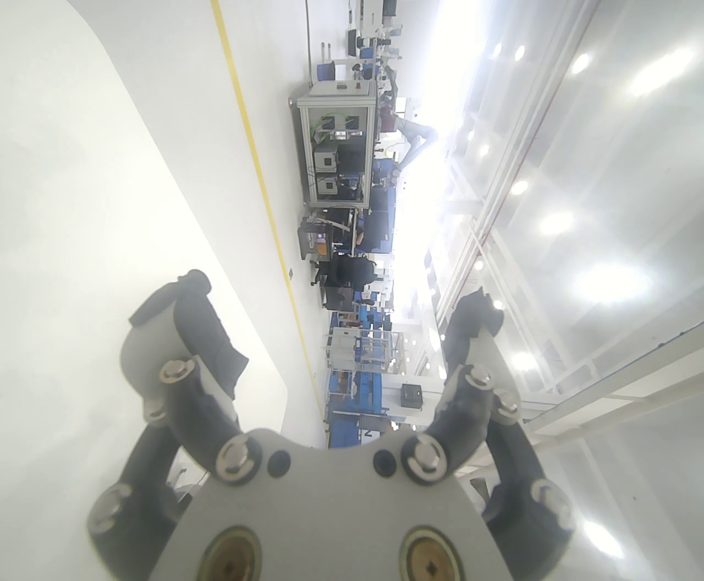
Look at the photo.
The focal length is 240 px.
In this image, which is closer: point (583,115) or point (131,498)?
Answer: Point (131,498), it seems.
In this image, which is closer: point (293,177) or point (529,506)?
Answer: Point (529,506), it seems.
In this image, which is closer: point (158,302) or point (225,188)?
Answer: Point (158,302), it seems.
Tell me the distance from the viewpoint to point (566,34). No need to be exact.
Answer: Close to 3.9 meters.
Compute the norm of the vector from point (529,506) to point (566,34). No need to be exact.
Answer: It's about 6.6 meters.
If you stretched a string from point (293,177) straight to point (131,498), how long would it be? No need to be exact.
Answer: I get 3.0 meters.
